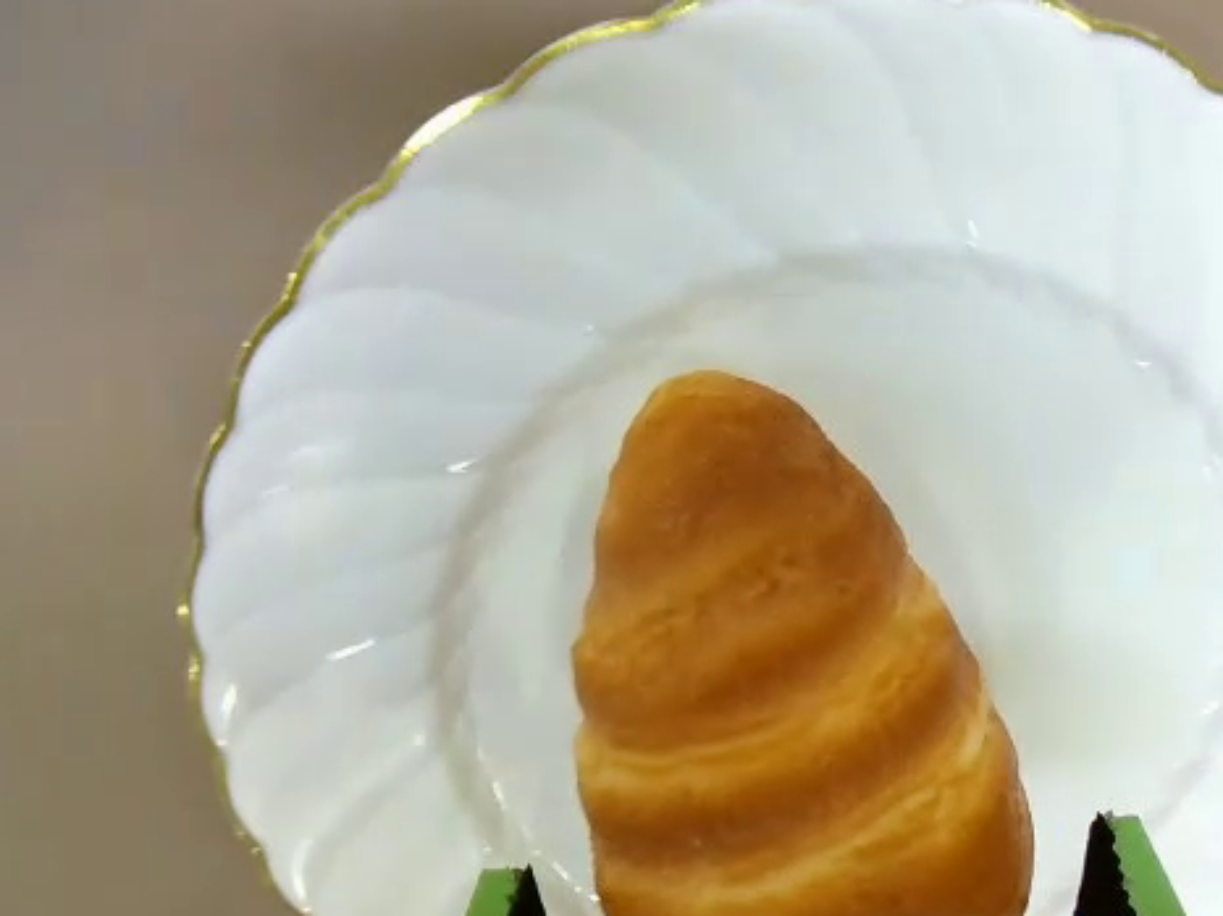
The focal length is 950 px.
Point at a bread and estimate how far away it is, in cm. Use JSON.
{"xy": [801, 783], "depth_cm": 12.2}
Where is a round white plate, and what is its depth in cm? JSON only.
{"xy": [1035, 266], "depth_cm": 12.5}
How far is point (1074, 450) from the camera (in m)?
0.14
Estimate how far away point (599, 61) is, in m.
0.10
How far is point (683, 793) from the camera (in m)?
0.13
